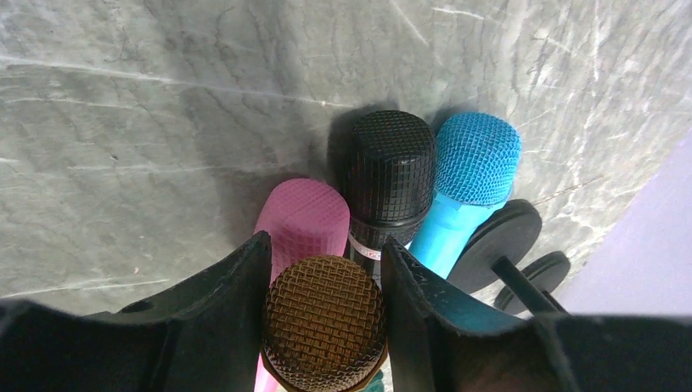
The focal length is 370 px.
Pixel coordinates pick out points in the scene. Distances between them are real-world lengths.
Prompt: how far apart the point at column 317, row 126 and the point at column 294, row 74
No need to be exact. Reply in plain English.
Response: I get 28 mm.

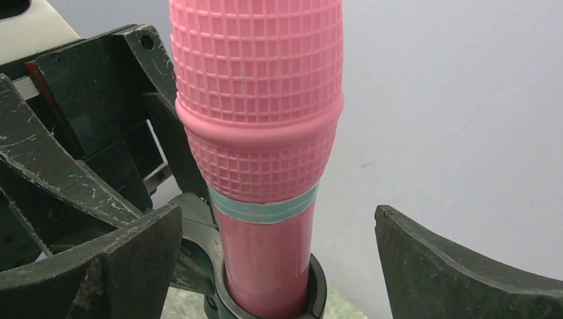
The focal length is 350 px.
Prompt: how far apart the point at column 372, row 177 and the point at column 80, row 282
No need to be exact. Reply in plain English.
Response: I get 369 mm.

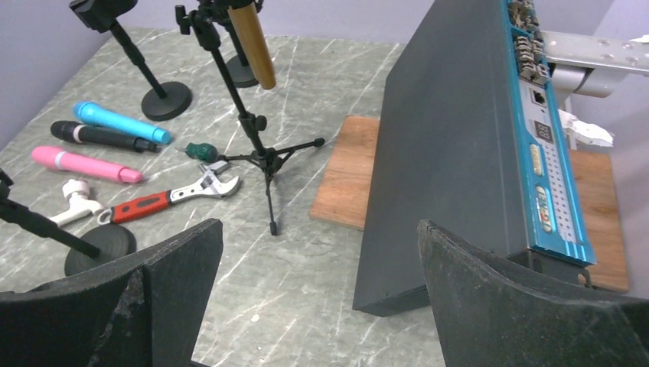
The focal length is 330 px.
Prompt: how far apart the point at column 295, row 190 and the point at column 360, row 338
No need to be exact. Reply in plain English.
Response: I get 255 mm.

